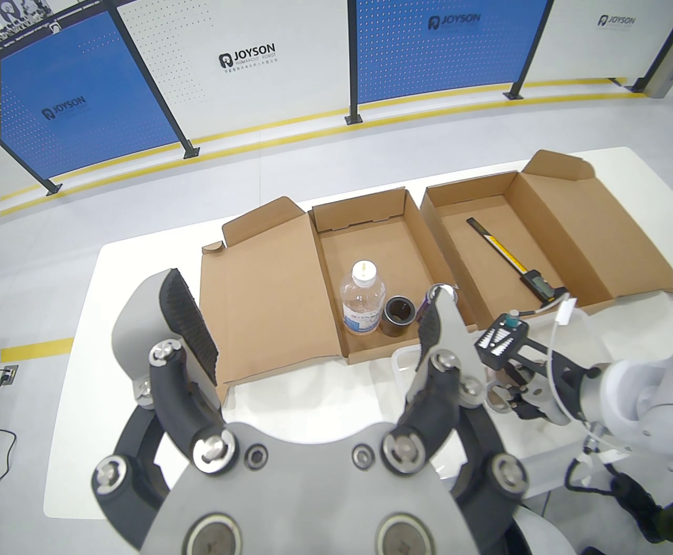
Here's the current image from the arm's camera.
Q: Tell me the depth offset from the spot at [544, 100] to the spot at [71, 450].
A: -1.70 meters
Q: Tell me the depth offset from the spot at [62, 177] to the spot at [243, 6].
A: -0.81 meters
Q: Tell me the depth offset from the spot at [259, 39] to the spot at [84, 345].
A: -1.13 meters
